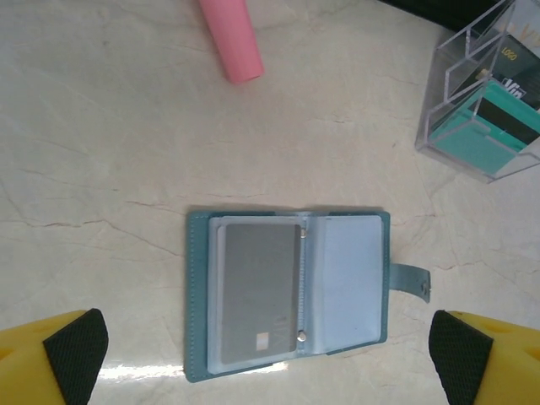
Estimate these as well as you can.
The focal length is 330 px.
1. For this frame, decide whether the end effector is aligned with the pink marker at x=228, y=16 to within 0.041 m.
no
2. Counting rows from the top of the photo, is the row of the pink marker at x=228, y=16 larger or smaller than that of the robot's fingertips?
smaller
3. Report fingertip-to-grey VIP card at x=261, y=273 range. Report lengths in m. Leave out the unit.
0.119
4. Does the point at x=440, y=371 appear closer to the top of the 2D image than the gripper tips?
no
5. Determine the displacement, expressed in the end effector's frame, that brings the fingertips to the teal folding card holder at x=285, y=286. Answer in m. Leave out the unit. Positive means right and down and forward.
[+0.013, +0.073, +0.105]
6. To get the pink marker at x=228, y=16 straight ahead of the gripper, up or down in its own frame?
up
